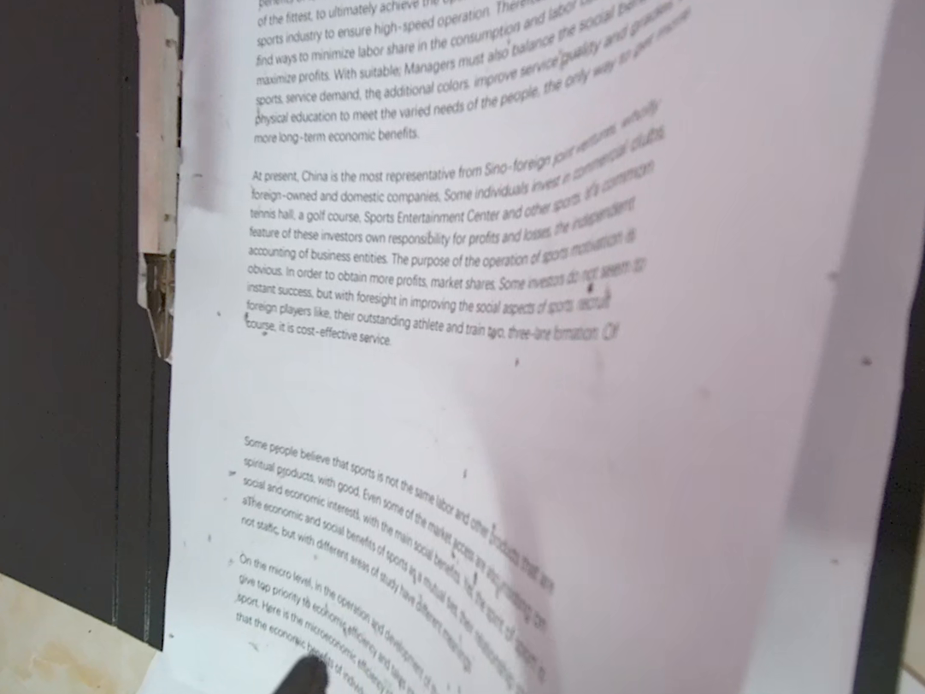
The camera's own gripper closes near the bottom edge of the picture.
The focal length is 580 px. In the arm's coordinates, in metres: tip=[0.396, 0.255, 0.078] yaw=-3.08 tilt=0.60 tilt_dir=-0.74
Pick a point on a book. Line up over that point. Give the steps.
Book: at (533, 67)
Going straight down, the gripper lands at: (562, 558)
Error right in the image ≈ -0.008 m
Error up in the image ≈ 0.118 m
Image right, in the arm's axes = (cos(yaw), sin(yaw)) = (cos(-3.08), sin(-3.08)) = (-0.998, -0.062)
Image up, in the arm's axes = (-sin(yaw), cos(yaw)) = (0.062, -0.998)
Move = error right × image right + error up × image up = -0.008 × (-0.998, -0.062) + 0.118 × (0.062, -0.998) = (0.015, -0.117) m
New position = tip + move = (0.396, 0.255) + (0.015, -0.117) = (0.411, 0.138) m
Distance to move = √(0.015² + (-0.117)²) = 0.118 m
Lined up before the move (within 0.02 m)? 0.118 ≥ 0.02, so no
